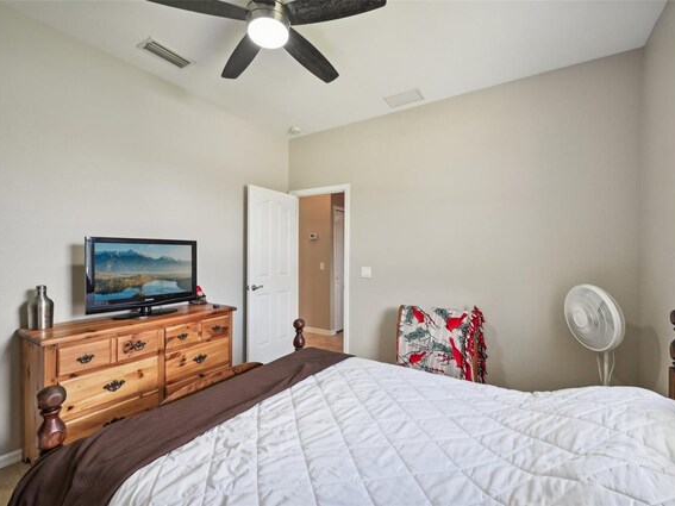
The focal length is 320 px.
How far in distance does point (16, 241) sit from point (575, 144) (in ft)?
13.0

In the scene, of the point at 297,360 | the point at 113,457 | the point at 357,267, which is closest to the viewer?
the point at 113,457

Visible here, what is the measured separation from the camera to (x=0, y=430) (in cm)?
191

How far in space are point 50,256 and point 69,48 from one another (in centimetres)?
145

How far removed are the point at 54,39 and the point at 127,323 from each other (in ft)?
6.49

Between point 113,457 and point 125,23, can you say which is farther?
point 125,23

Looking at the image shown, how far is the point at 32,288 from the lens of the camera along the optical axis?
6.62 feet

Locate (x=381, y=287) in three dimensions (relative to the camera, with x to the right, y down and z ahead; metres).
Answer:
(0.46, 0.36, 3.39)

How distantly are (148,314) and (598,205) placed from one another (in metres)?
3.48

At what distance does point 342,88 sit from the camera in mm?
2830

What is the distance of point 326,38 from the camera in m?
2.17

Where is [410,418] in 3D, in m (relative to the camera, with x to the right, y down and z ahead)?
(0.28, 0.64, 1.24)

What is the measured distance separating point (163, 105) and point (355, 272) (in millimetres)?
2402

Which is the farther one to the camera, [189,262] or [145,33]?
[189,262]

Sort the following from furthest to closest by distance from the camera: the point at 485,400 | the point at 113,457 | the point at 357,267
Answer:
the point at 357,267, the point at 485,400, the point at 113,457

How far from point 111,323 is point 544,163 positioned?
3448 mm

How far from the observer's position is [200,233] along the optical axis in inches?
120

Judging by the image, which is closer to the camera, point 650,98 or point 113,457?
point 113,457

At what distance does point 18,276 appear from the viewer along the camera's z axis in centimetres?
196

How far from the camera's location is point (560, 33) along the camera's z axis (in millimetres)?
2183

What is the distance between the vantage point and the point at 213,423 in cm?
116

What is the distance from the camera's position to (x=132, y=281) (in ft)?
7.59

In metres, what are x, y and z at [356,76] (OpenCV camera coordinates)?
(0.15, -1.46, 2.65)
